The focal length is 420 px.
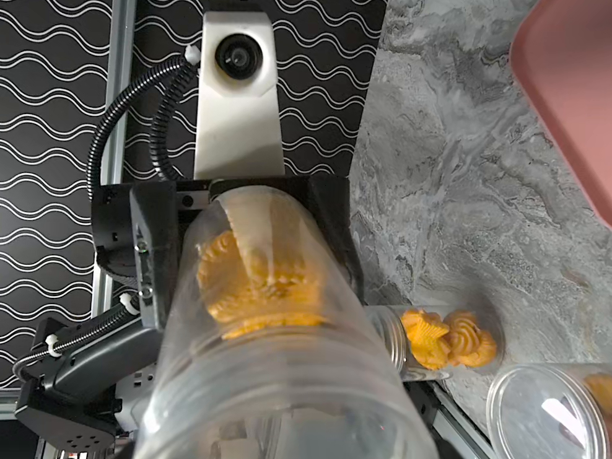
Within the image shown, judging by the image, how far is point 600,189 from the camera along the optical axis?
326 mm

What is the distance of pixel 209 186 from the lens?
0.212m

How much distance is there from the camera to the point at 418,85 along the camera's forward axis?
22.12 inches

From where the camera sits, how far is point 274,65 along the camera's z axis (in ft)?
0.677

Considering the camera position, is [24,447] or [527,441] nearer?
[527,441]

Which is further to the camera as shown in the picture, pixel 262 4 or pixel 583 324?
pixel 262 4

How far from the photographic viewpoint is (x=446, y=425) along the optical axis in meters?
0.456

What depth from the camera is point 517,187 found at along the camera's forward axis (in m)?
0.402

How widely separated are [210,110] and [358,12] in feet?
1.973

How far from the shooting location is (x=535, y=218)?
38.1cm

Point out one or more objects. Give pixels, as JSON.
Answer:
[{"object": "orange-yellow cookies", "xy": [260, 285]}]

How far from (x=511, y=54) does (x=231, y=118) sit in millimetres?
320

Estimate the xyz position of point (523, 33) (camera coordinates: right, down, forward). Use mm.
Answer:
(203, -171, 399)

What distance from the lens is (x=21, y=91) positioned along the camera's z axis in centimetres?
57.5

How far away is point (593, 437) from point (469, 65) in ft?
1.244

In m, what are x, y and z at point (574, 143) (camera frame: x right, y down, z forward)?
(0.218, -0.066, 0.349)

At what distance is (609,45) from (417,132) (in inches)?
9.60
